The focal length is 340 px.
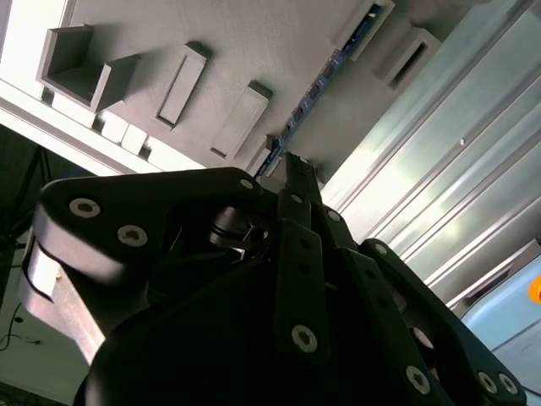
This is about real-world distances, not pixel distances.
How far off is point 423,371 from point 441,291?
28.5cm

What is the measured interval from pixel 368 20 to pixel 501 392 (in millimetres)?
178

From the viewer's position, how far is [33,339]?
1542 millimetres

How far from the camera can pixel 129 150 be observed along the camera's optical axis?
269 millimetres

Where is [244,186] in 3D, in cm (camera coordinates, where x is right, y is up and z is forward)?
(-0.8, 0.5, 11.5)

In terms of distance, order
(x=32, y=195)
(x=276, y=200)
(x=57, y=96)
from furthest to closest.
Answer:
(x=32, y=195) → (x=57, y=96) → (x=276, y=200)

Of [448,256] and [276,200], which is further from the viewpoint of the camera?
[448,256]

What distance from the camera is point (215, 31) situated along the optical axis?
21.4 cm

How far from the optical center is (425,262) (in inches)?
11.91

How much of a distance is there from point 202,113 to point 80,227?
0.183m

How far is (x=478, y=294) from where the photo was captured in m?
0.313

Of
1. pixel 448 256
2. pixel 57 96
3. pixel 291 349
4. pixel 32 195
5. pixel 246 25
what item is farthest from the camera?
pixel 32 195

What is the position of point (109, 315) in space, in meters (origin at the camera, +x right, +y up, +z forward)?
(-0.034, -0.024, 0.070)

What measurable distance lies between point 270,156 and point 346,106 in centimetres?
6.3

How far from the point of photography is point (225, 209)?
0.110m

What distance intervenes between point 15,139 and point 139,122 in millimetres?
1199

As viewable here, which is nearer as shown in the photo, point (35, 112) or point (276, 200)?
point (276, 200)

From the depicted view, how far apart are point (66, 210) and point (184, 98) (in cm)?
17.0

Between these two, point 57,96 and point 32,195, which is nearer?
point 57,96

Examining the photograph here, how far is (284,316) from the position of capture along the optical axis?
7.0cm

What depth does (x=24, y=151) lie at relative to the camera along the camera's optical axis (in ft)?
3.804

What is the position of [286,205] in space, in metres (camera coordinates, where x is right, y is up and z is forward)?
(0.006, -0.002, 0.118)

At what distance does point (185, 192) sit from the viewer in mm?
99
